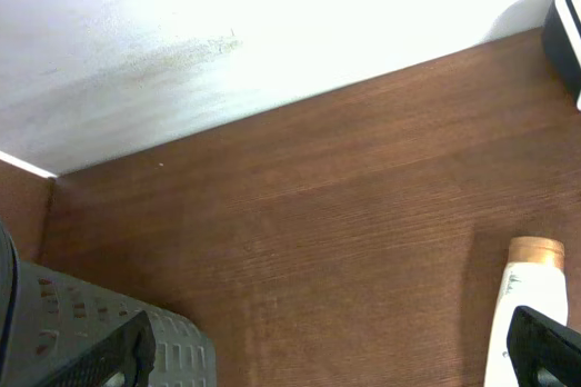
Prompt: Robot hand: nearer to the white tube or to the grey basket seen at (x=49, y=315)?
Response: grey basket

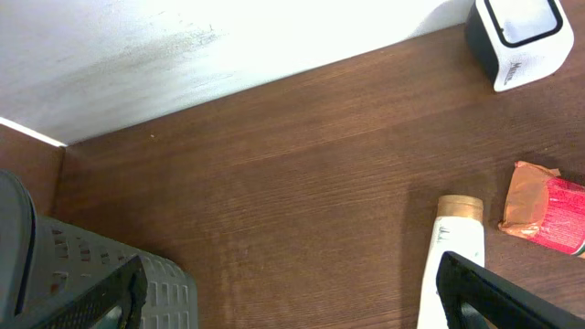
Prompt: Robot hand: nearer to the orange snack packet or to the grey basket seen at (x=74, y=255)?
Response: grey basket

